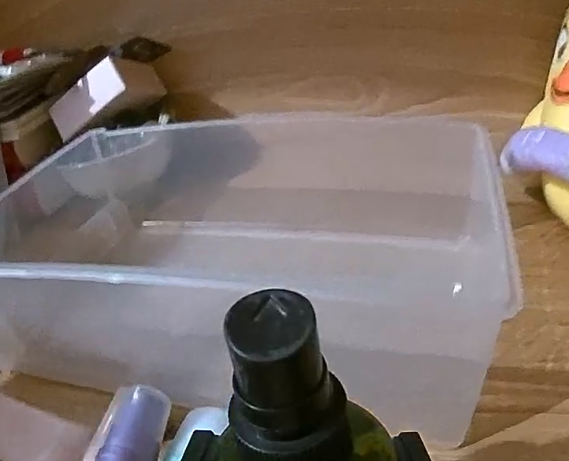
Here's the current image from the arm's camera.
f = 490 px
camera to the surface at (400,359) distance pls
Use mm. Estimated at 144 mm.
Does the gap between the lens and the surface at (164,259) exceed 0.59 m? No
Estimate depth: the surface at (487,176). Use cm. Approximately 19.3 cm.
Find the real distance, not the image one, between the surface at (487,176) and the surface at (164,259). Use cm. roughly 20.1 cm
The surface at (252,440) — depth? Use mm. I'd say 78 mm.
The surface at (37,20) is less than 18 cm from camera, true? No
